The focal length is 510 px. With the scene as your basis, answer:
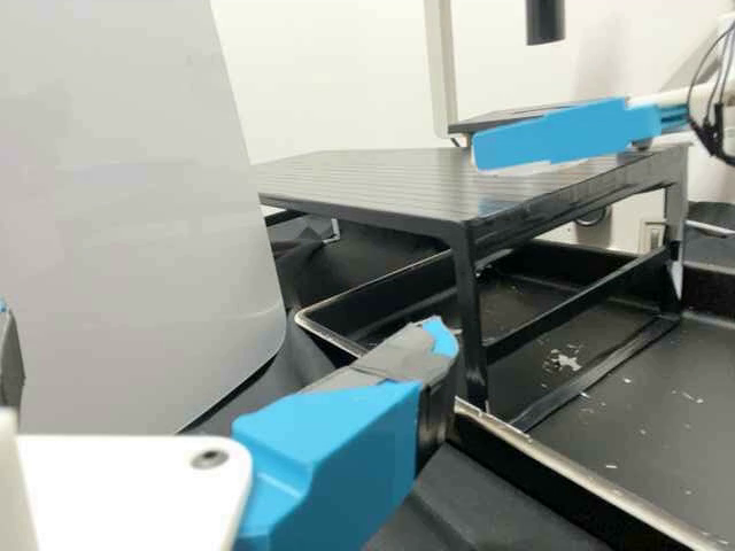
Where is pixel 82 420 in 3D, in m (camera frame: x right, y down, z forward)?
(-0.185, 0.094, 0.341)

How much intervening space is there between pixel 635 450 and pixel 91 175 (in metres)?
0.372

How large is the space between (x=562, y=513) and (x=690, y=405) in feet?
0.420

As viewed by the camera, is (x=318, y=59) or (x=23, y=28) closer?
(x=23, y=28)

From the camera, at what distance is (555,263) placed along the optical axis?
516 millimetres

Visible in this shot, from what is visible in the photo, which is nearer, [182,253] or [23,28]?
[23,28]

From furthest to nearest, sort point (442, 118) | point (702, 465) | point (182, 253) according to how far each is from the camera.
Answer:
point (442, 118), point (182, 253), point (702, 465)

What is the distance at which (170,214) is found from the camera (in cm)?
38.3

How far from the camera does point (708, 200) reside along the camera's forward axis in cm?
62.2

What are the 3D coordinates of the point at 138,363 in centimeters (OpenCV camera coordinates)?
(-16.1, 6.1, 37.0)

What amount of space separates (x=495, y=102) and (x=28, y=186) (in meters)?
0.676

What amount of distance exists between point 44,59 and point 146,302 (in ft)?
0.537

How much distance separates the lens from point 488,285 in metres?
0.549

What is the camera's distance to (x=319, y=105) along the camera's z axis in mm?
1006

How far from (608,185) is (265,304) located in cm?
29.3

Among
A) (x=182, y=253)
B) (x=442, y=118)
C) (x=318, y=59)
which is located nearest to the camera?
(x=182, y=253)

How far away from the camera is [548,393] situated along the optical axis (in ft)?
1.156

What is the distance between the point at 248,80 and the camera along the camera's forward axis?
3.277 ft

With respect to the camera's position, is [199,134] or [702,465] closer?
[702,465]

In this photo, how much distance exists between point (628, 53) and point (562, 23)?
13.4cm

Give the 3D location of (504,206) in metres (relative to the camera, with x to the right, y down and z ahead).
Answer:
(0.076, -0.039, 0.280)

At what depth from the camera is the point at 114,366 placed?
1.167ft

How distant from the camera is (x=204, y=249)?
410mm
